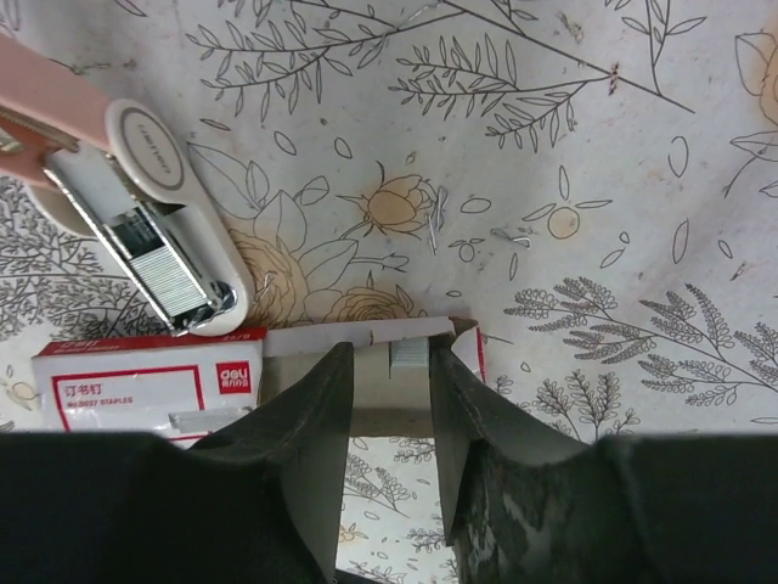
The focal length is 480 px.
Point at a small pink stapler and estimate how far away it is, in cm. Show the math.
Pixel: (103, 167)
Edges: (72, 232), (167, 129)
Size in the image = √((167 - 72)² + (232 - 129)²) = 140 px
Actual size ≈ 3.5 cm
Depth = focal length · actual size / size in the image = 480 · 3.5 / 140 = 12.0 cm
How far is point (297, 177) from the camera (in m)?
0.131
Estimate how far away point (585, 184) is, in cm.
13.0
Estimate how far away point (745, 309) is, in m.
0.145
